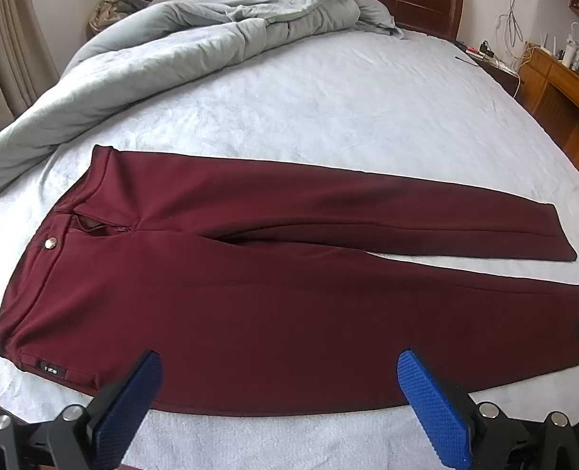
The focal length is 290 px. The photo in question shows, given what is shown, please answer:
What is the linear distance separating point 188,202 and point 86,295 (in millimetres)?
170

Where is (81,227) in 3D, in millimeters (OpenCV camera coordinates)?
(-265, -17, 302)

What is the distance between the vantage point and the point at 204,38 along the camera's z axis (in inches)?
25.54

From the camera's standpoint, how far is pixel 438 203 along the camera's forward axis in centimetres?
38.9

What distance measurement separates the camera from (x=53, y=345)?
0.692ft

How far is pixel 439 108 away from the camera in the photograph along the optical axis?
2.060 feet

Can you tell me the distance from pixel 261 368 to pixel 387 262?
0.18 metres

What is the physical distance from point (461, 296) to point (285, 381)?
219mm

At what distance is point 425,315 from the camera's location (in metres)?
0.27

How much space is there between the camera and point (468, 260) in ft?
1.08

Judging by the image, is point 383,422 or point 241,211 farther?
point 241,211

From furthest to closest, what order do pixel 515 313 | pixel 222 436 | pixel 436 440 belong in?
1. pixel 515 313
2. pixel 222 436
3. pixel 436 440

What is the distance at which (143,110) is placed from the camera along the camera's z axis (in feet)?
1.86

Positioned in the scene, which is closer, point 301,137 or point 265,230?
point 265,230

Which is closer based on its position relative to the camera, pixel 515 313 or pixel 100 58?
pixel 515 313

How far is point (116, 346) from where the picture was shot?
0.23 metres

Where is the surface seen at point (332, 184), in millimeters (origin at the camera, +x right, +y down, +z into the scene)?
(61, -73, 404)

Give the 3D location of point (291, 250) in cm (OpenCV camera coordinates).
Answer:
(0.3, 1.7, 31.8)

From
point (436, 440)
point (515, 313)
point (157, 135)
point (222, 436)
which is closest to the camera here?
point (436, 440)

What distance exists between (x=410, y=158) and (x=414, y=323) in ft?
1.08

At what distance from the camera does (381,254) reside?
0.34 meters

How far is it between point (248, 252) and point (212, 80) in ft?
1.94

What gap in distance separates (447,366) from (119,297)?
0.34m
